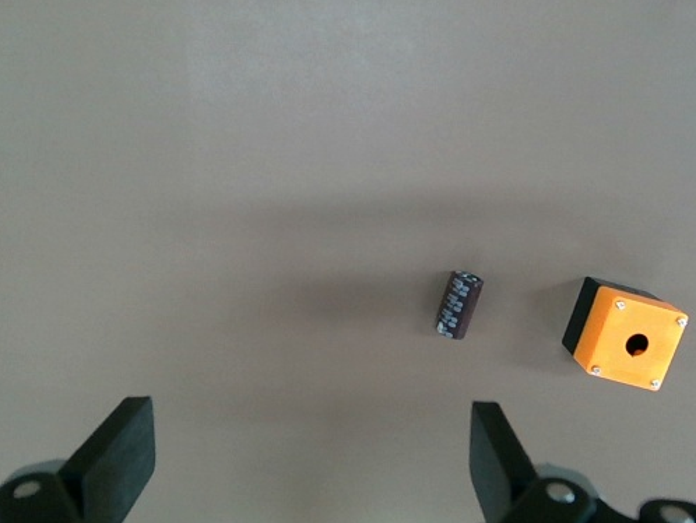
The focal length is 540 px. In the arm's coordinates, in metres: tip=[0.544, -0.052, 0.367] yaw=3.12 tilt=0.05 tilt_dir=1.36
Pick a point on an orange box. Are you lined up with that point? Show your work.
Orange box: at (624, 333)
Going straight down, the gripper lands at: (341, 217)
Error right in the image ≈ 0.255 m
Error up in the image ≈ -0.100 m
Image right, in the arm's axes = (cos(yaw), sin(yaw)) = (cos(3.12), sin(3.12)) = (-1.000, 0.022)
Image up, in the arm's axes = (-sin(yaw), cos(yaw)) = (-0.022, -1.000)
Move = error right · image right + error up · image up = 0.255 · (-1.000, 0.022) + (-0.100) · (-0.022, -1.000) = (-0.253, 0.106) m
Target = tip + move = (0.544, -0.052) + (-0.253, 0.106) = (0.291, 0.054) m
Distance to move = √((-0.253)² + 0.106²) = 0.274 m
Lined up (within 0.02 m)? 0.274 ≥ 0.02, so no
